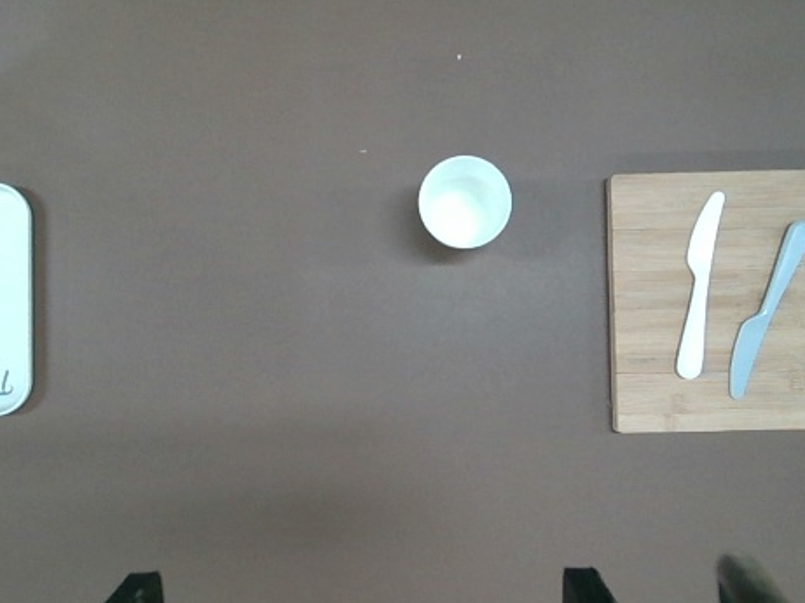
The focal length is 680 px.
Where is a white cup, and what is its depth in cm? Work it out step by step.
Location: (463, 191)
Edges: (464, 156), (464, 249)
Apparent span = 249 - 156 = 93 px
Physical span ~ 8.3 cm
Depth = focal length * physical span / apparent span = 680 * 8.3 / 93 = 60.7 cm
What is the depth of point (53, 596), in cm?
64.1
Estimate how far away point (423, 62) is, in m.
0.639
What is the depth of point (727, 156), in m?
0.634
